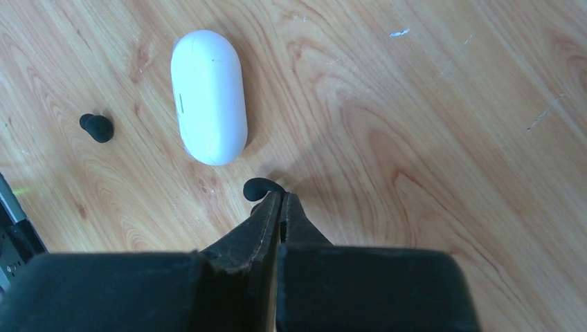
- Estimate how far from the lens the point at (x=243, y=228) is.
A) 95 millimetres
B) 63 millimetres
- A
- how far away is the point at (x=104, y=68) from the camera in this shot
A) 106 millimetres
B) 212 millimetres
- B
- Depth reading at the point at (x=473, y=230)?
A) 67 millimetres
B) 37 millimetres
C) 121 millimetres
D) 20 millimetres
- C
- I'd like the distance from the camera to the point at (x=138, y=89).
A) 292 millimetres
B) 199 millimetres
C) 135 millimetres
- B
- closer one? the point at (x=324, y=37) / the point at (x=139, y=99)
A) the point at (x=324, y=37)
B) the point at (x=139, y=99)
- A
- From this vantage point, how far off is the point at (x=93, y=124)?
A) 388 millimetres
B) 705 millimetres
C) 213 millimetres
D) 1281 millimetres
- C
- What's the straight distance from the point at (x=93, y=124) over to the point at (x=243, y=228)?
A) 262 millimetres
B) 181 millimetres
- B
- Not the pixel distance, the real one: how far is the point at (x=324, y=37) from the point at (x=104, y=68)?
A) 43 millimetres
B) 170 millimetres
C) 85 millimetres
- B
